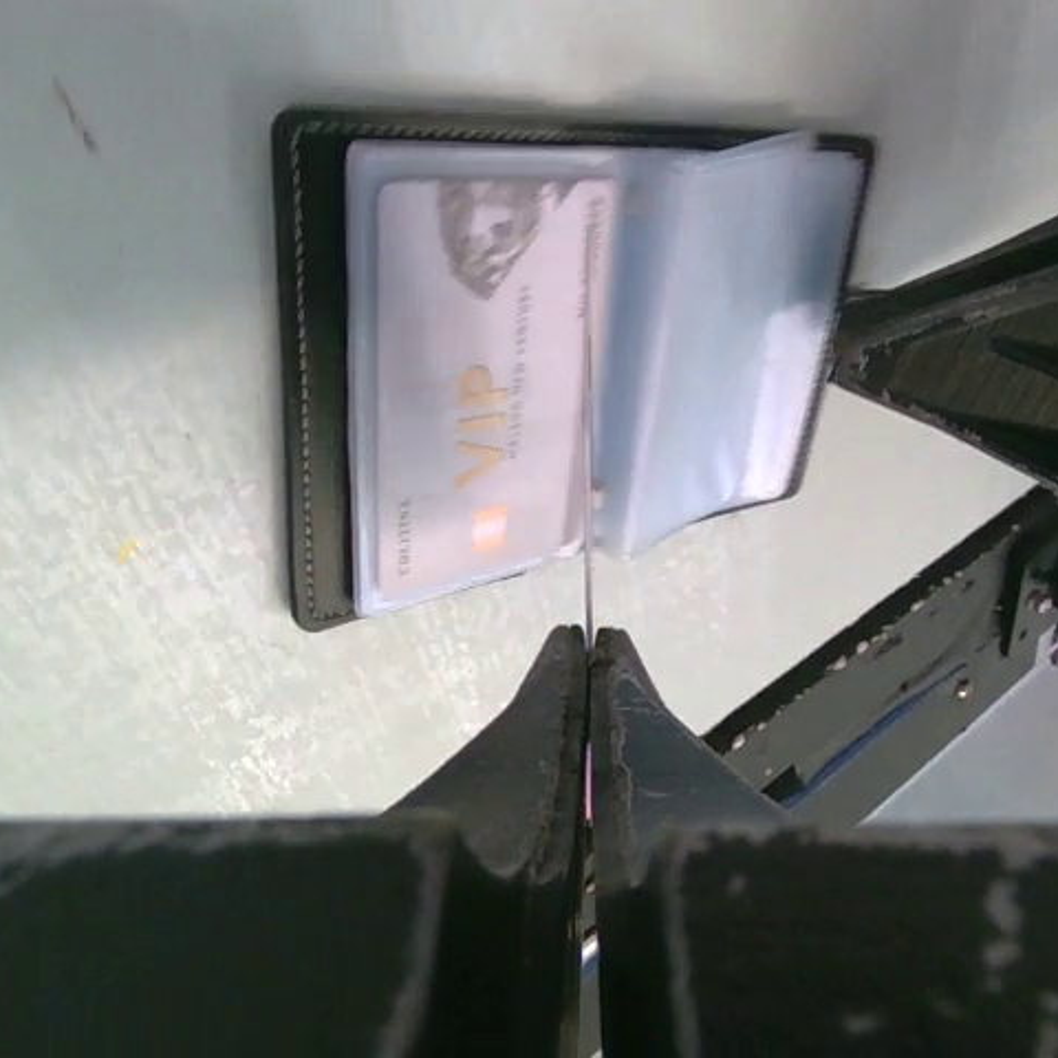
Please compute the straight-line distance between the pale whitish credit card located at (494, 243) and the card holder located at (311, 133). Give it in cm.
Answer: 3.9 centimetres.
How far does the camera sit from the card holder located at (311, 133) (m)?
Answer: 0.160 metres.
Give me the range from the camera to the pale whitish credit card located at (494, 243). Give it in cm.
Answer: 18.4 centimetres.
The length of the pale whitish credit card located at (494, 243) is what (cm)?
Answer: 8.7 centimetres.
